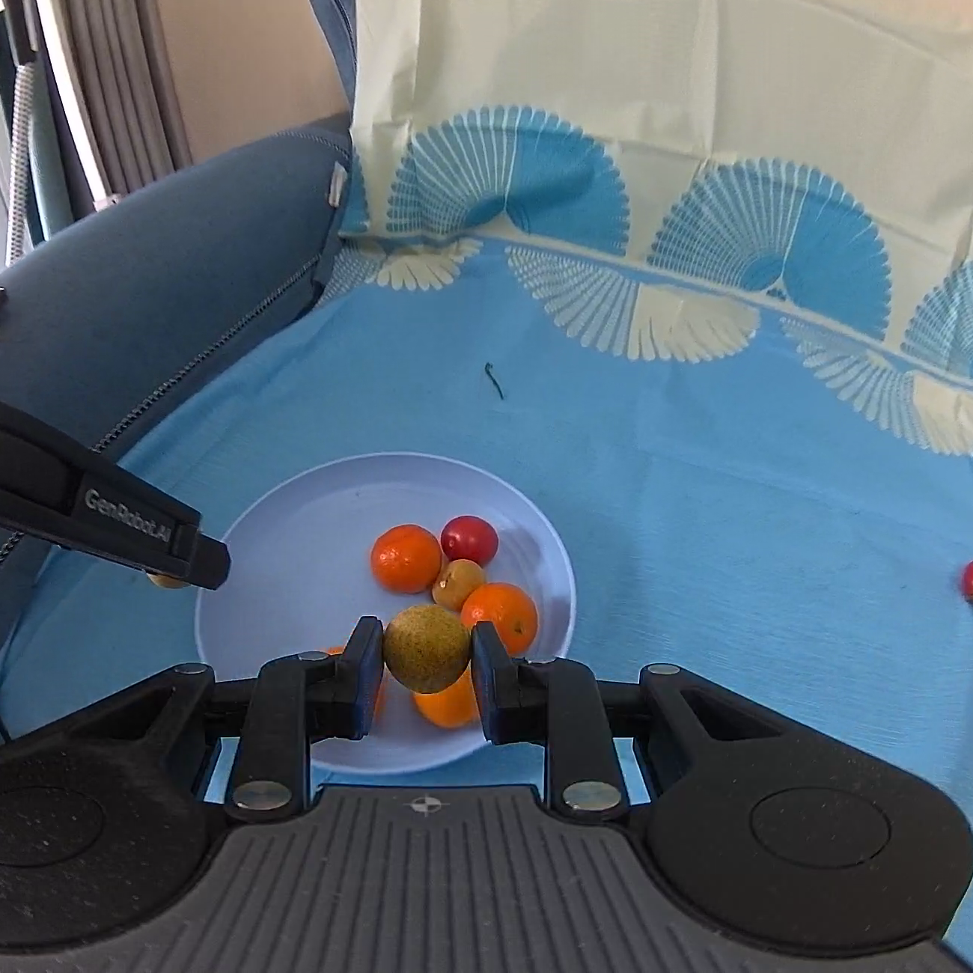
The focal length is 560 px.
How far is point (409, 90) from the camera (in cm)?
47.1
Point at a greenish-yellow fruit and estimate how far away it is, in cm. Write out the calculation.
Location: (426, 647)
Endpoints: (426, 605), (426, 694)
Span in the image = 694 − 605 = 89 px
True span ≈ 2.2 cm
Distance = focal length × true span ÷ span in the image = 560 × 2.2 ÷ 89 = 13.8 cm
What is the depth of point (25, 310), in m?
0.295
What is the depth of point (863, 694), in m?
0.225
